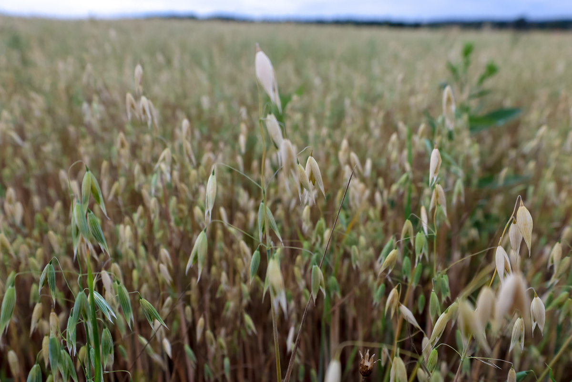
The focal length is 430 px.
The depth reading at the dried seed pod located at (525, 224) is 19.0 centimetres.
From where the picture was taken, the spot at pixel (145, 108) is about 26.2 centimetres away.
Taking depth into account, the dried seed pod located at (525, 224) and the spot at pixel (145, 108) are 21.4 centimetres apart.
